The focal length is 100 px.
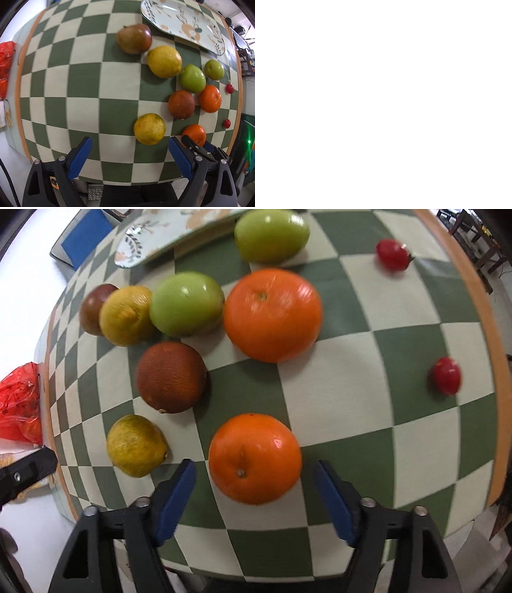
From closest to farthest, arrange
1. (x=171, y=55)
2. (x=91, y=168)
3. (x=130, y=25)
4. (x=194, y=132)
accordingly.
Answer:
(x=171, y=55) → (x=194, y=132) → (x=130, y=25) → (x=91, y=168)

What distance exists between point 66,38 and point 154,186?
0.615 metres

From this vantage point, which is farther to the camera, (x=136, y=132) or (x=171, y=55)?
(x=136, y=132)

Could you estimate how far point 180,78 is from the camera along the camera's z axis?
7.02 inches

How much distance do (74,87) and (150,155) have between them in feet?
0.785

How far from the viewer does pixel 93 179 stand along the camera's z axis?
0.219 meters

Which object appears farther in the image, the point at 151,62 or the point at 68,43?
the point at 68,43

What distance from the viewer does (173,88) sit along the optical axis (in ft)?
0.671

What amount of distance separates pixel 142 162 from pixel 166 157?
65mm

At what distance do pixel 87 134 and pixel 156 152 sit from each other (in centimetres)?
17.0

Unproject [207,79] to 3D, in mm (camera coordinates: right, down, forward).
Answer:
(216, -70, 201)

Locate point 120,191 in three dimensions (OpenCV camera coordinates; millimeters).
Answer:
(-30, 344, 280)

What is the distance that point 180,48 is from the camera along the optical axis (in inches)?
7.78

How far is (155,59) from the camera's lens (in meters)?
0.158

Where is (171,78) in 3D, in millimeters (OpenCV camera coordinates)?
(98, -57, 204)

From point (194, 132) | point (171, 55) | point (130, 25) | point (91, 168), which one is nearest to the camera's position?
point (171, 55)

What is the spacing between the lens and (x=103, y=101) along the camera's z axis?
0.207 m

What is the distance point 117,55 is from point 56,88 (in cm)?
17.2

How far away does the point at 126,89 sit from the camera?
0.205 meters

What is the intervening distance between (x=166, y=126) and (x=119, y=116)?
10.6cm

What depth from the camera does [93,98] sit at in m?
0.206

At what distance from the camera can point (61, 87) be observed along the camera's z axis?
20.4cm

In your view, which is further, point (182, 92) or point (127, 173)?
point (127, 173)
